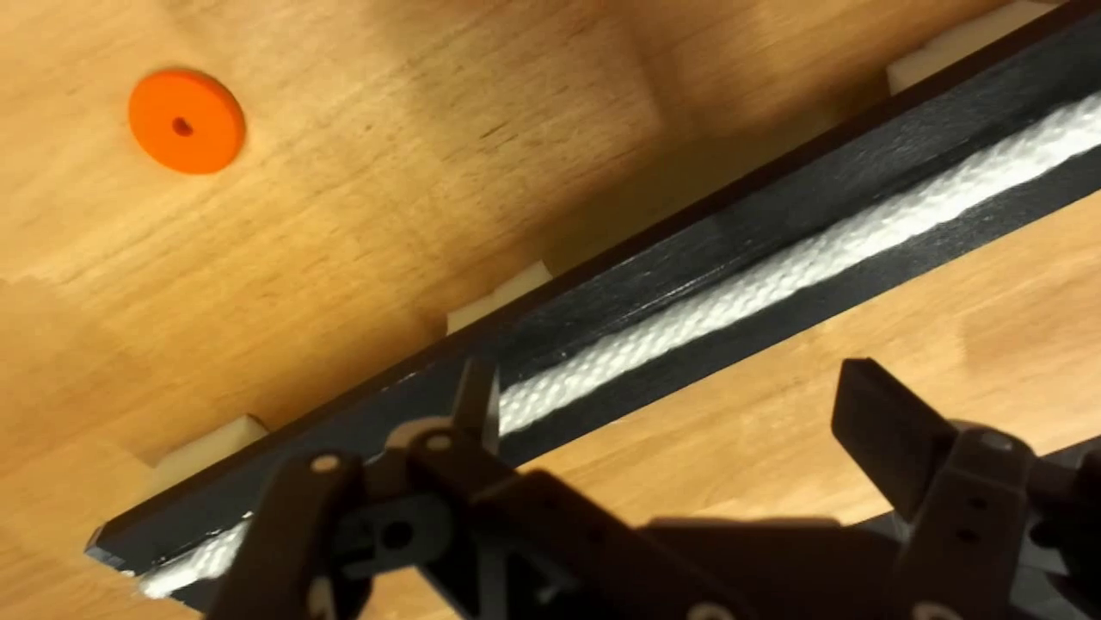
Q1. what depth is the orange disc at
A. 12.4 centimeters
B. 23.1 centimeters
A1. B. 23.1 centimeters

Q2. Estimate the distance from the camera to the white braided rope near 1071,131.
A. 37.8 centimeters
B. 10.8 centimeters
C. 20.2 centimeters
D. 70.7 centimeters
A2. C. 20.2 centimeters

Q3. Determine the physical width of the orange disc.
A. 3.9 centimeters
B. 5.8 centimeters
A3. A. 3.9 centimeters

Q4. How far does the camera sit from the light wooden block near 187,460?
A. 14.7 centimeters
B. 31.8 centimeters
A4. B. 31.8 centimeters

